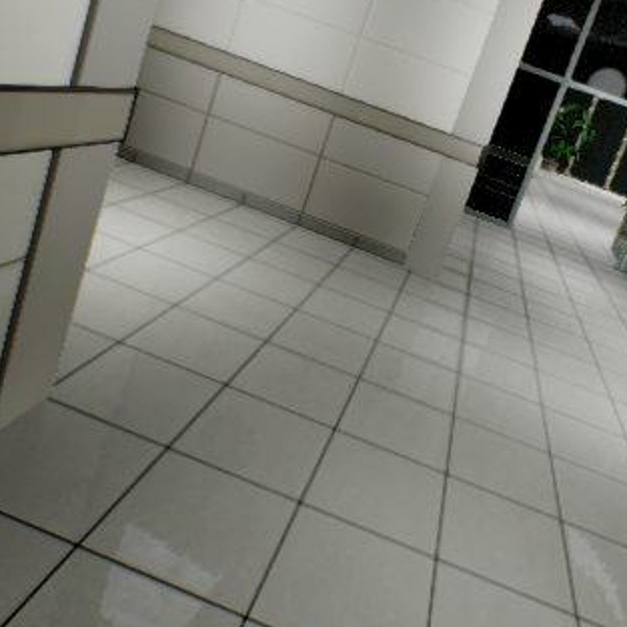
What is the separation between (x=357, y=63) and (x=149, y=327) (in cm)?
279

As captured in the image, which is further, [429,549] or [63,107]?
[429,549]

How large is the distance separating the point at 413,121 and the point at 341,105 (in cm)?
59

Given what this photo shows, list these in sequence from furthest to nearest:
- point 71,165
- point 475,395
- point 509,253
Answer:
point 509,253 > point 475,395 > point 71,165

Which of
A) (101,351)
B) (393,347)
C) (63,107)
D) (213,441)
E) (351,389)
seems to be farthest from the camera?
(393,347)

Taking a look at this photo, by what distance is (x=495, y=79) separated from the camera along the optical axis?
14.8 ft

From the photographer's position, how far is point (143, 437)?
8.15 ft

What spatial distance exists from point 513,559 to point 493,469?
53cm

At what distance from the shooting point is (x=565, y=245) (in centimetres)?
830

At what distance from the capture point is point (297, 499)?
241 centimetres

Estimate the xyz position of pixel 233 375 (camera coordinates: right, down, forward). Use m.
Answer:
(-0.33, 0.24, 3.01)

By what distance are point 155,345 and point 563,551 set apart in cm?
189

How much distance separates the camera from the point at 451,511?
2574mm

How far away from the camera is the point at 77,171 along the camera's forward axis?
6.66 ft

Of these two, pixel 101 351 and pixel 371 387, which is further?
pixel 371 387

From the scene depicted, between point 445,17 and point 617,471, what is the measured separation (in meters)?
3.33

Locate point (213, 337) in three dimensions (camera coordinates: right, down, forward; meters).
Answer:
(-0.46, 0.08, 3.26)

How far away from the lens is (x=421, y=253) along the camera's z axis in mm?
5117

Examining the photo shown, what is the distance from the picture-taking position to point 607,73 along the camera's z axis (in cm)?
710

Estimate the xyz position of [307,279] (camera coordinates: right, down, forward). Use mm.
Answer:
(-18, -253, 4310)

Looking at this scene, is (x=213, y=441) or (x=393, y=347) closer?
(x=213, y=441)

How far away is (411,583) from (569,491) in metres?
1.10

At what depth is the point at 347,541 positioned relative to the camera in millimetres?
2291
